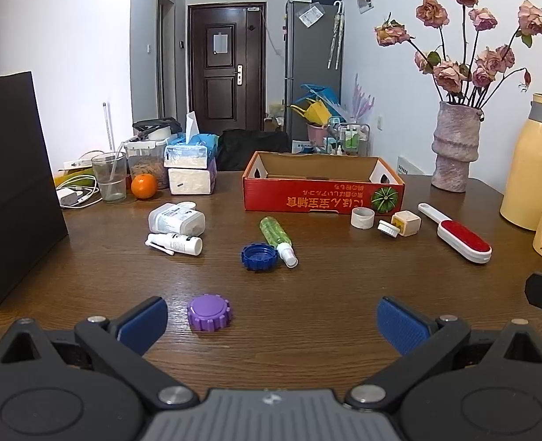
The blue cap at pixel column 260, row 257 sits 19.5 inches from the camera.
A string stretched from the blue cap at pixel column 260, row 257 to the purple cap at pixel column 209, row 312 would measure 5.8 inches.
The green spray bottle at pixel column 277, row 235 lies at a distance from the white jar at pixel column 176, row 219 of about 6.7 inches.
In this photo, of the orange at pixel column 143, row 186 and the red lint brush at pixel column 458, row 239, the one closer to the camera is the red lint brush.
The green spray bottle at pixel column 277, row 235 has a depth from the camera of 20.6 inches.
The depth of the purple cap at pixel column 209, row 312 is 14.5 inches.
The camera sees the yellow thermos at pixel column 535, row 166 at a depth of 21.4 inches.
